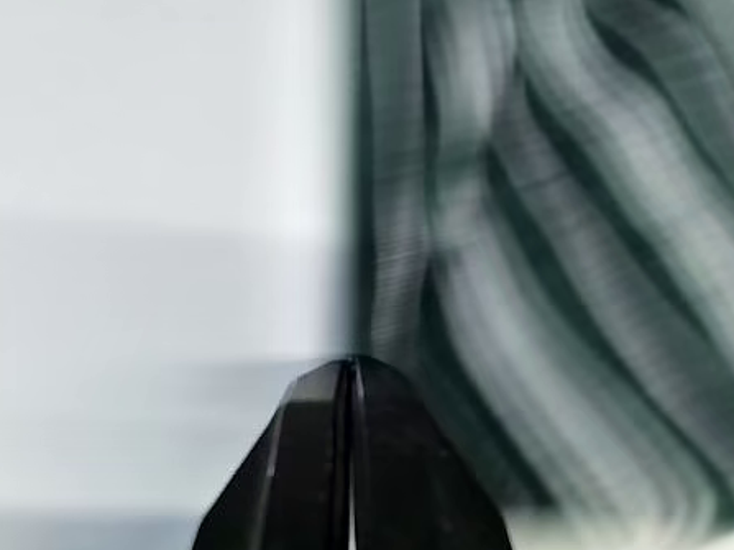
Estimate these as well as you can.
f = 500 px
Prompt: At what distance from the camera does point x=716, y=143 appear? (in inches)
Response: 5.1

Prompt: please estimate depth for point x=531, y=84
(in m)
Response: 0.125

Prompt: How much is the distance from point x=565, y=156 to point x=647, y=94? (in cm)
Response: 3.0

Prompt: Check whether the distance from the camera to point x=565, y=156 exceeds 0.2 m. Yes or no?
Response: no

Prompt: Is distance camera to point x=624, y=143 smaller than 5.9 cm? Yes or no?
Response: no

